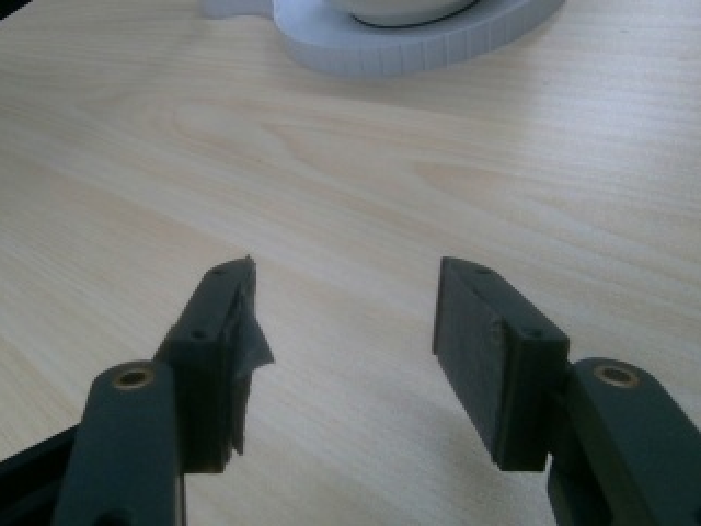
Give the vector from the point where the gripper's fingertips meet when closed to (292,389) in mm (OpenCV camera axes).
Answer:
(-16, 34, 37)

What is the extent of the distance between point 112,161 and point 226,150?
70 mm

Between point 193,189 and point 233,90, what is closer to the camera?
point 193,189

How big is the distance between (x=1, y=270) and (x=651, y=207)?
272 millimetres

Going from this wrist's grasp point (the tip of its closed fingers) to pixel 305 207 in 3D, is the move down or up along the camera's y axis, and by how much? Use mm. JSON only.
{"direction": "up", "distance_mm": 30}

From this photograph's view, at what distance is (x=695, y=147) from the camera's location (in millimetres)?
179

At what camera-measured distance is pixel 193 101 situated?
0.271 m

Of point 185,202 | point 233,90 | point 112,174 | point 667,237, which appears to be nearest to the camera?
point 667,237

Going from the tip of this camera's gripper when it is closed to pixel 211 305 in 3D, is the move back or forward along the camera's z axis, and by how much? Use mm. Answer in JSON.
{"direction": "back", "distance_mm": 34}

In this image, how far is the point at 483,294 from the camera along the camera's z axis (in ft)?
0.285

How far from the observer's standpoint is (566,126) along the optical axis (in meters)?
0.198

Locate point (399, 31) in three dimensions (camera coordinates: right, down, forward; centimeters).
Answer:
(2.4, -11.6, 24.2)

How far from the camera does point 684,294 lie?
14.6 cm

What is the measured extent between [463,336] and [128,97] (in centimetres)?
28.4

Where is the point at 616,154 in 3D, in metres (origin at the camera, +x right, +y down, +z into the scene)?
(0.097, -0.040, 0.184)

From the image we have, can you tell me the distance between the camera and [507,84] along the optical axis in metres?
0.222

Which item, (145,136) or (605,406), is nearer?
(605,406)

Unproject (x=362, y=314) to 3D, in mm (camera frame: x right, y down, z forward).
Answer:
(4, 17, 162)

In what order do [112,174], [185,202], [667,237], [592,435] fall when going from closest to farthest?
[592,435] → [667,237] → [185,202] → [112,174]

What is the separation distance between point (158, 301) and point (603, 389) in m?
0.159

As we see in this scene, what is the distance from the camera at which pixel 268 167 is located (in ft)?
0.721

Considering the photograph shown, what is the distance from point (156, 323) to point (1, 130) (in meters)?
0.237

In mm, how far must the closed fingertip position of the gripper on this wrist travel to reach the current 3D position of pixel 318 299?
58

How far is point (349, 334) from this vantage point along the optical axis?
0.519ft

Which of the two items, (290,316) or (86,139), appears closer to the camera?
(290,316)

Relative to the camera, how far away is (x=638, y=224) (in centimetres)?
16.4

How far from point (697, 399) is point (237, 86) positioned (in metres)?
0.250
